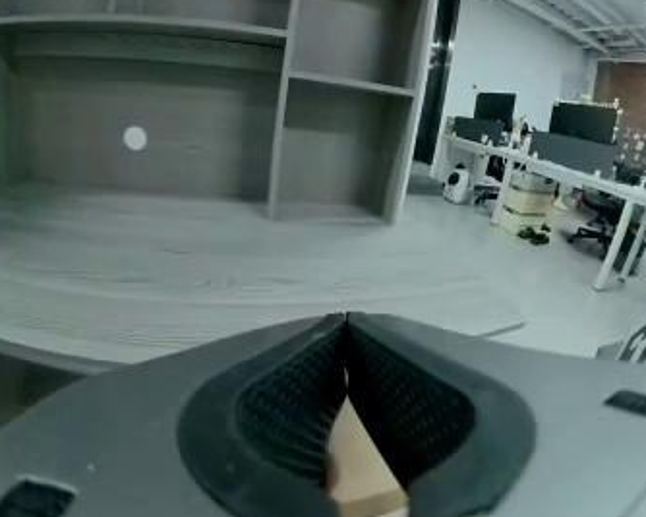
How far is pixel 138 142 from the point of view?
52.9 centimetres

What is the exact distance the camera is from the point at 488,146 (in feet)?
8.345

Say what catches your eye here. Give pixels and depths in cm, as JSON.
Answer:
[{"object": "shelf hutch", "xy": [209, 47], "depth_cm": 44.4}]

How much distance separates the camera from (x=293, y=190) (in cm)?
64.8

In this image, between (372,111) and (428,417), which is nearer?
(428,417)

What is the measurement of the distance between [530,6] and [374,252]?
4.150m

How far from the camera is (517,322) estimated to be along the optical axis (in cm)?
35.8

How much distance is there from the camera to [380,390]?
3.78 inches

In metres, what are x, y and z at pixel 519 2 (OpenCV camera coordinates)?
(2.399, -2.873, 2.155)

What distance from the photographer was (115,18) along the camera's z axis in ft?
0.996

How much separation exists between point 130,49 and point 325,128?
44.3 centimetres

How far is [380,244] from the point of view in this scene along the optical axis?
0.518 m

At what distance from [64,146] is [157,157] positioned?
8.77 inches

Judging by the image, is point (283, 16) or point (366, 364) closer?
point (366, 364)

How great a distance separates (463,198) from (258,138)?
10.111 ft

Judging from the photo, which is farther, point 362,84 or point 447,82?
point 447,82

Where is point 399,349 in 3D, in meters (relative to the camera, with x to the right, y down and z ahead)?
(0.022, 0.027, 0.087)

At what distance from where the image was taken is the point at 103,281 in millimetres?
321
